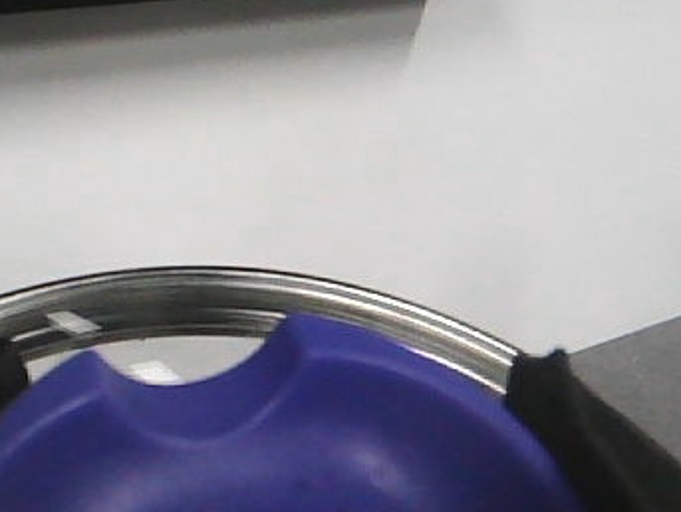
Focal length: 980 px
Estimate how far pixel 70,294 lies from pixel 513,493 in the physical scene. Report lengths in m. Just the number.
0.10

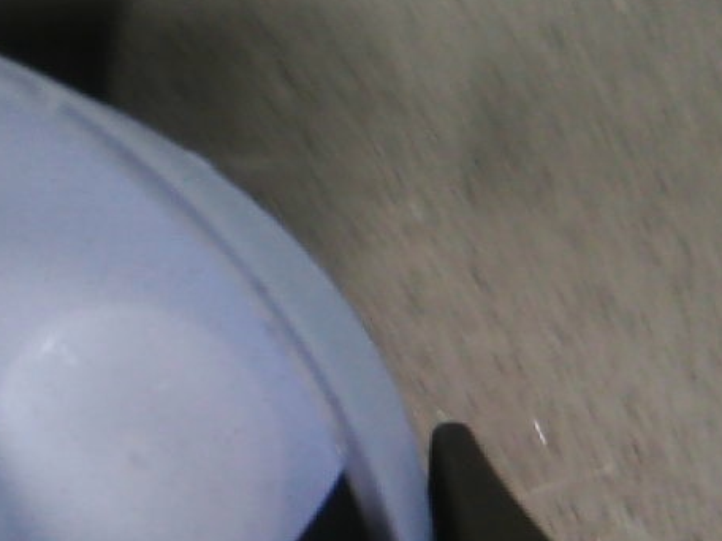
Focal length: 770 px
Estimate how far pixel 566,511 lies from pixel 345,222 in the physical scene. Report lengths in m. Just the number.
0.14

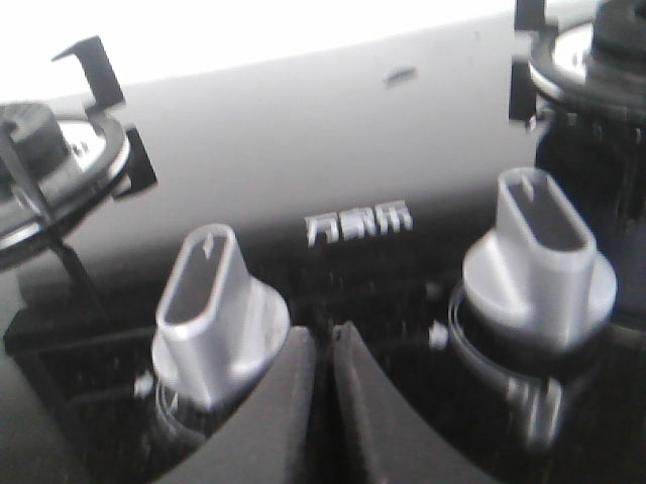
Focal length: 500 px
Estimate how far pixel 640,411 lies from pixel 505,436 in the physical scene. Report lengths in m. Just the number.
0.04

